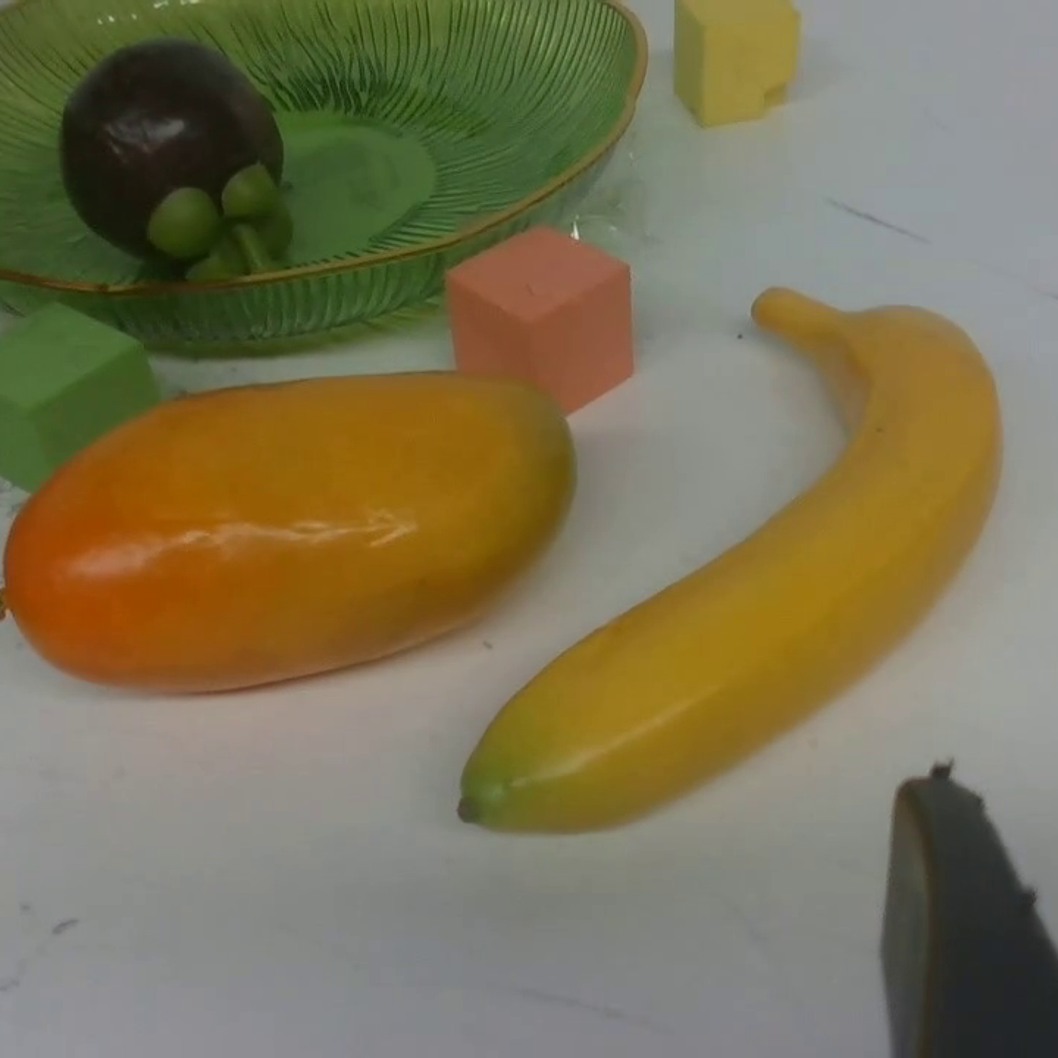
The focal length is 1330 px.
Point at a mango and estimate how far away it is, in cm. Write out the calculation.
Pixel: (294, 523)
Edge pixels: (3, 576), (575, 481)
Size in pixels = √((575 - 3)² + (576 - 481)²) = 580 px
Physical size ≈ 11.7 cm
Depth = focal length × physical size / size in pixels = 1330 × 11.7 / 580 = 26.8 cm
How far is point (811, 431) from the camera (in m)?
0.345
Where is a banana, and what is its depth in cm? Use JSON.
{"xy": [706, 670], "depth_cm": 25.0}
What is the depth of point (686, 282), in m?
0.401
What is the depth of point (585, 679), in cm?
25.1
